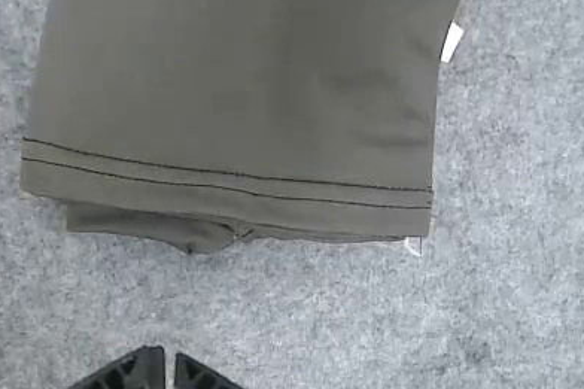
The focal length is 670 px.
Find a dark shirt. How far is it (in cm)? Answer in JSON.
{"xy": [242, 64], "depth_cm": 25.4}
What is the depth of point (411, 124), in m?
0.256
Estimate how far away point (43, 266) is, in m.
0.269
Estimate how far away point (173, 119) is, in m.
0.251
